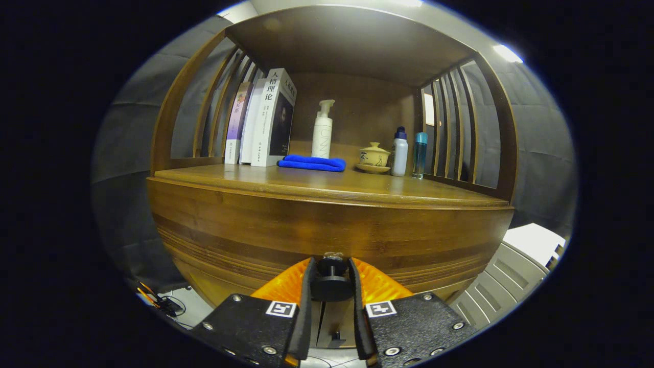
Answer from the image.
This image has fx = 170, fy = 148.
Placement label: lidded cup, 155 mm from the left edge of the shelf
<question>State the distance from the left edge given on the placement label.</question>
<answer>The label gives 155 mm from the left edge of the shelf.</answer>
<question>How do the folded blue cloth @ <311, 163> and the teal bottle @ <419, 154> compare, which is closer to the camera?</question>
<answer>The folded blue cloth.</answer>
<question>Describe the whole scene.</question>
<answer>A gripper with black and orange jaws faces a wooden shelf unit with slatted sides. On the shelf are some upright books, a white pump bottle, a folded blue cloth, a lidded yellowish cup on a saucer and two more bottles. Dark fabric hangs behind the unit, and a pale grey set of drawers or cabinet stands at the lower right.</answer>
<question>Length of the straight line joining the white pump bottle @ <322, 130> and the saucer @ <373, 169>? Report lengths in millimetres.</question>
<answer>158 mm.</answer>
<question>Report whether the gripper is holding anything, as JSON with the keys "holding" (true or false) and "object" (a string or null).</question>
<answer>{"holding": false, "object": null}</answer>
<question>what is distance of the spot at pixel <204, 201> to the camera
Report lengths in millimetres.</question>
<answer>132 mm.</answer>
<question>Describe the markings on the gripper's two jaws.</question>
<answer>Each jaw carries a square black-and-white marker that looks like a printed tag.</answer>
